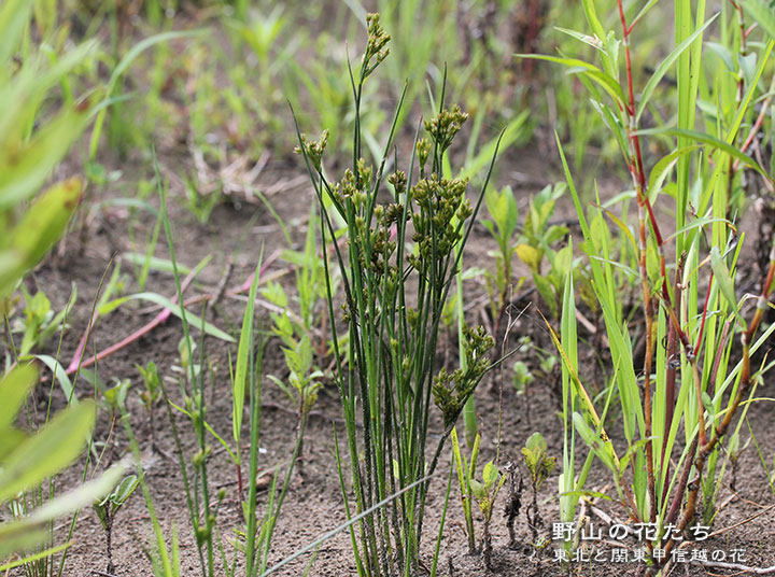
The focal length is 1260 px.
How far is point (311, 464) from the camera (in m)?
0.789
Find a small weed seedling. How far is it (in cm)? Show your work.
Position in the image: (505, 248)
Edge pixels: (496, 334), (506, 186)
Size in the image = √((506 - 496)² + (334 - 186)²) = 148 px
Physical size ≈ 9.8 cm
Distance = focal length × physical size / size in the image = 1260 × 9.8 / 148 = 83.4 cm
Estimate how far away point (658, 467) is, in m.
0.634
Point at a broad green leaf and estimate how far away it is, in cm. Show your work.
Position in the image: (244, 357)
Edge pixels: (236, 439), (257, 265)
Size in the image = √((257 - 236)² + (439 - 265)²) = 175 px
Physical size ≈ 9.2 cm
Distance = focal length × physical size / size in the image = 1260 × 9.2 / 175 = 66.2 cm
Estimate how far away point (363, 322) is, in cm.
59.8
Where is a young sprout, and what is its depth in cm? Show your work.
Position in the image: (300, 384)
Edge pixels: (301, 337), (303, 474)
Size in the image = √((303 - 301)² + (474 - 337)²) = 137 px
Physical size ≈ 8.1 cm
Distance = focal length × physical size / size in the image = 1260 × 8.1 / 137 = 74.5 cm
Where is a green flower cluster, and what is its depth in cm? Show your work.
Position in the image: (461, 378)
Edge pixels: (445, 426), (484, 332)
Size in the image = √((484 - 445)² + (426 - 332)²) = 102 px
Physical size ≈ 4.9 cm
Distance = focal length × physical size / size in the image = 1260 × 4.9 / 102 = 60.5 cm
